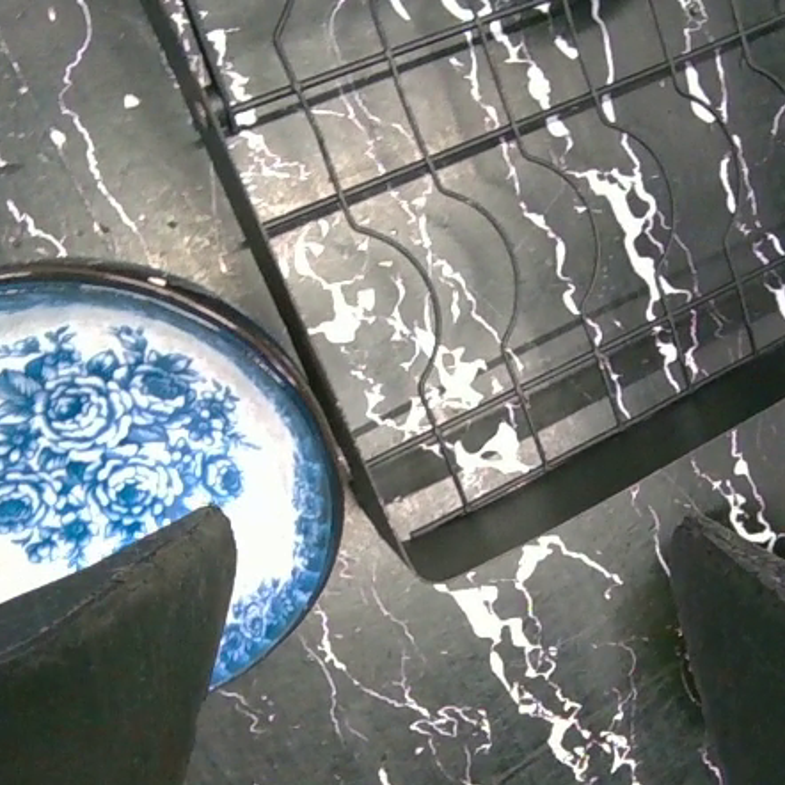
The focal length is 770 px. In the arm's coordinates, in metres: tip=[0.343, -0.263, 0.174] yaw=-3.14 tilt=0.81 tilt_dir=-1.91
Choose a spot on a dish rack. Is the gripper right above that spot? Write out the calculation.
Dish rack: at (556, 187)
Going straight down, the gripper lands at: (317, 432)
Offset right in the image: about 0.097 m
Offset up in the image: about 0.097 m
Image right, in the arm's axes = (cos(yaw), sin(yaw)) = (cos(-3.14), sin(-3.14)) = (-1.000, -0.002)
Image up, in the arm's axes = (-sin(yaw), cos(yaw)) = (0.002, -1.000)
Move = offset right * image right + offset up * image up = 0.097 * (-1.000, -0.002) + 0.097 * (0.002, -1.000) = (-0.097, -0.097) m
Goal = tip + move = (0.343, -0.263) + (-0.097, -0.097) = (0.246, -0.360) m
Length of the move = sqrt((-0.097)^2 + (-0.097)^2) = 0.137 m
Lined up (within 0.02 m)? 0.137 >= 0.02, so no
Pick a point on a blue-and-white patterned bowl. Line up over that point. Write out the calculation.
Blue-and-white patterned bowl: at (64, 404)
Going straight down, the gripper lands at: (317, 432)
Offset right in the image: about -0.080 m
Offset up in the image: about 0.017 m
Image right, in the arm's axes = (cos(yaw), sin(yaw)) = (cos(-3.14), sin(-3.14)) = (-1.000, -0.002)
Image up, in the arm's axes = (-sin(yaw), cos(yaw)) = (0.002, -1.000)
Move = offset right * image right + offset up * image up = -0.080 * (-1.000, -0.002) + 0.017 * (0.002, -1.000) = (0.080, -0.017) m
Goal = tip + move = (0.343, -0.263) + (0.080, -0.017) = (0.423, -0.280) m
Length of the move = sqrt(0.080^2 + (-0.017)^2) = 0.082 m
Lined up before moving (within 0.02 m)? 0.082 >= 0.02, so no
